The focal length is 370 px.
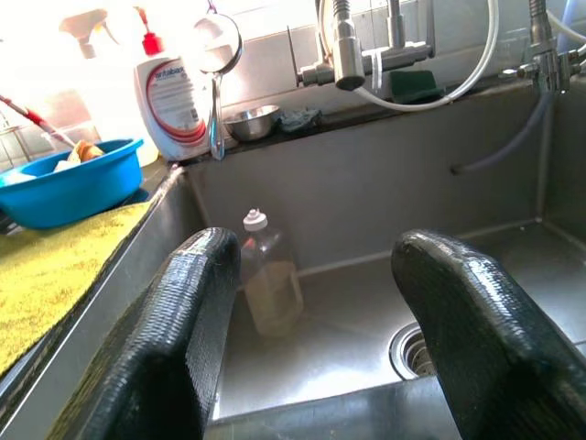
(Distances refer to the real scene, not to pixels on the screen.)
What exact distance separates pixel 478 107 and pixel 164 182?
0.428 m

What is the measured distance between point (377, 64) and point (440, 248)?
42.8 cm

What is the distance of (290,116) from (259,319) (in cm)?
27.8

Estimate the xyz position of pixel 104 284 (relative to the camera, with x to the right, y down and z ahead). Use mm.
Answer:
(-132, 48, 258)

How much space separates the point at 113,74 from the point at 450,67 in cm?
47.0

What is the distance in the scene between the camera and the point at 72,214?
1.183 feet

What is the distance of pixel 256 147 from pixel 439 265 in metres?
0.453

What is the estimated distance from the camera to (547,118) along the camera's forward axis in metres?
0.518

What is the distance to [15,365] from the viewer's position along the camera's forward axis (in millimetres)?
184

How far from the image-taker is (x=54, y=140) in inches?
20.38

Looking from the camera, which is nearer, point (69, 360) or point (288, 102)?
point (69, 360)

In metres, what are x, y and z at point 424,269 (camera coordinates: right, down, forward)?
(0.030, 0.012, 0.085)

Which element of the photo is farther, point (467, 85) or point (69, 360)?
point (467, 85)

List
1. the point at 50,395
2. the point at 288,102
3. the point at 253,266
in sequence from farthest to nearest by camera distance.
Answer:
1. the point at 288,102
2. the point at 253,266
3. the point at 50,395

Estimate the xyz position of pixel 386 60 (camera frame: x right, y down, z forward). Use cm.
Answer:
(12.2, -20.5, 48.7)

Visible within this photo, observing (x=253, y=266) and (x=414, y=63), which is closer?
(x=253, y=266)

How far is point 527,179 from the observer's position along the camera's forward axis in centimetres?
56.4

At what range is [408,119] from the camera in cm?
51.0

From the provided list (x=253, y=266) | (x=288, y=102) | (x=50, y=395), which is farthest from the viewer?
(x=288, y=102)

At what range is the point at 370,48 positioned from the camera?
1.681 ft

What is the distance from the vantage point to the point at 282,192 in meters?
0.540

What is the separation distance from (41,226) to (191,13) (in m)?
0.322

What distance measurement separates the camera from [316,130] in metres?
0.505
